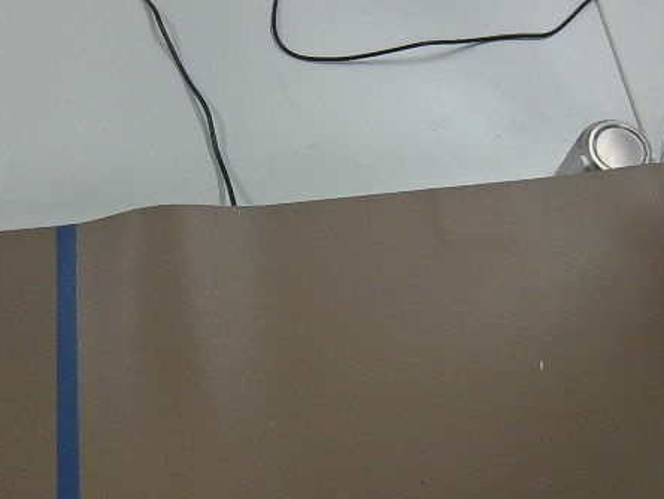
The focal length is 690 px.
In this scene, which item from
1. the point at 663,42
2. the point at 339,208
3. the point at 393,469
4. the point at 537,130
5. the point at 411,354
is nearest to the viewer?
the point at 393,469

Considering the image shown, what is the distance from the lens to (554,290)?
0.373 m

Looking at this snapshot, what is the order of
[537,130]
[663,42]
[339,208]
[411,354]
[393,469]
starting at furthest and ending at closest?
[663,42]
[537,130]
[339,208]
[411,354]
[393,469]

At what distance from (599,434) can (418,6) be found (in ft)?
1.283

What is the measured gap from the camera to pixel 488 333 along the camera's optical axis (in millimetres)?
363

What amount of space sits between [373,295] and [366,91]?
0.235 metres

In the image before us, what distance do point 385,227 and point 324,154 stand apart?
0.158 metres

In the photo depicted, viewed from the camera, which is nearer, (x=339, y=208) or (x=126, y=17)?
(x=339, y=208)

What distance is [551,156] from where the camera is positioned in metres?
0.535

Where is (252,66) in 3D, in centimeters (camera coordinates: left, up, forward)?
(6.1, 14.3, 55.6)

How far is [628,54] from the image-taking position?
57.7cm

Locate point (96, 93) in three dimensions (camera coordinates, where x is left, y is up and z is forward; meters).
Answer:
(0.176, 0.117, 0.540)

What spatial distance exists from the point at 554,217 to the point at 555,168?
154mm

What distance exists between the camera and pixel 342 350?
357 mm

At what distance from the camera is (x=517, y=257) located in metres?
0.380

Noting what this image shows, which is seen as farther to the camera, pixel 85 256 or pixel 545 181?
pixel 545 181

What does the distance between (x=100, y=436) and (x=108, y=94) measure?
295 mm

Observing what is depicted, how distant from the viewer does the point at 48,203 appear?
50.1 centimetres

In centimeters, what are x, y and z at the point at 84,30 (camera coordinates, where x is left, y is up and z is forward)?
(19.2, 17.0, 56.2)

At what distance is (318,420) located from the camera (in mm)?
342

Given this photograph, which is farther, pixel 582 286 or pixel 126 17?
pixel 126 17

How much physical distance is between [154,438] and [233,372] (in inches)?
1.89

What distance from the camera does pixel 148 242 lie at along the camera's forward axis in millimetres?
374
